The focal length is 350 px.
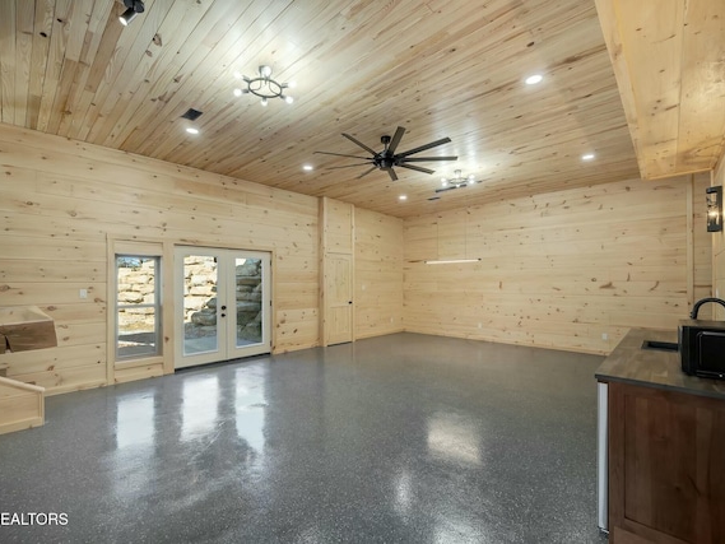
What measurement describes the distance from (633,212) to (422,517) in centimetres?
652

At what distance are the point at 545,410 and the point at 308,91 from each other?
3994 mm

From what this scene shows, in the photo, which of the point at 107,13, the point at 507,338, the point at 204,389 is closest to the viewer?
the point at 107,13

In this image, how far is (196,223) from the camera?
554cm

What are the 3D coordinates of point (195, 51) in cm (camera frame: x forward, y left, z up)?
(272, 131, 173)

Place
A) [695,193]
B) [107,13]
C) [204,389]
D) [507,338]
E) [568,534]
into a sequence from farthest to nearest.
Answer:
[507,338] > [695,193] > [204,389] > [107,13] > [568,534]

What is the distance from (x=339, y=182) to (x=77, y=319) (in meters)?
4.35

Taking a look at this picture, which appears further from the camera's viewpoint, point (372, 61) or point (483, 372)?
point (483, 372)

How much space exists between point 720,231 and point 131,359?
7.33m

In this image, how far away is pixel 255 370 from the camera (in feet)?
17.7

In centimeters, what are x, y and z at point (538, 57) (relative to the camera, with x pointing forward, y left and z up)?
(283, -142, 173)

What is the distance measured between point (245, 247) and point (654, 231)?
278 inches

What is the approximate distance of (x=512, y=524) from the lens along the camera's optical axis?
198 cm

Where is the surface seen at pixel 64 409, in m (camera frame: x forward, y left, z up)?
(3.75, 3.23, -1.49)

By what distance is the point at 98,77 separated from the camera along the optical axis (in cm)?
309

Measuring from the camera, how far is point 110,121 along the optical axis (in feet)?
13.0

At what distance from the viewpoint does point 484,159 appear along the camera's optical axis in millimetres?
5171

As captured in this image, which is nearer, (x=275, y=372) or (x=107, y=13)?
(x=107, y=13)

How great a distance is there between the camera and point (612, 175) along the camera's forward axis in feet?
19.4

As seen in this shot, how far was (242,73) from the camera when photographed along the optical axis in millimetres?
3000

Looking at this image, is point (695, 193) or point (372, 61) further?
point (695, 193)

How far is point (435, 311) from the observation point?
8855 mm

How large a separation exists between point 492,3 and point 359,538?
3343 millimetres
